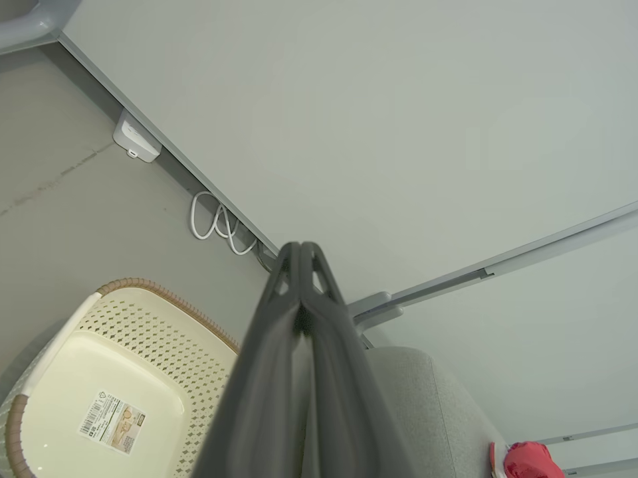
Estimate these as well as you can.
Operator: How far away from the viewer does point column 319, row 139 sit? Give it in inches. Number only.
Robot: 25.8
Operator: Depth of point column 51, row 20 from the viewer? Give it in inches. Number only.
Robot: 20.5
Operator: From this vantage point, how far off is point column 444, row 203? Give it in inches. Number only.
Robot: 29.0
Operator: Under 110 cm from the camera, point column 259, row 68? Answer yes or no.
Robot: yes
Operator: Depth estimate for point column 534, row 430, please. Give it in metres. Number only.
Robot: 1.419
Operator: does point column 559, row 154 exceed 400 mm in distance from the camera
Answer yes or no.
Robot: yes
